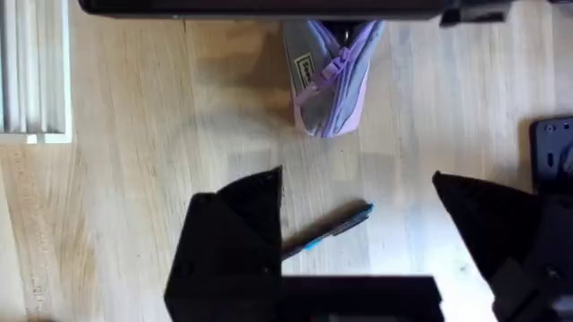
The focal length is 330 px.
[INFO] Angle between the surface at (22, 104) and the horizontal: 82°
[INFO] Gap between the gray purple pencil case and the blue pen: 3 inches
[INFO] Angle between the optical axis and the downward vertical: 4°
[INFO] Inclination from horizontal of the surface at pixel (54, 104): 11°
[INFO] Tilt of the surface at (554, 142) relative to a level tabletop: 4°
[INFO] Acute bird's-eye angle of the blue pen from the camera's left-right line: 27°
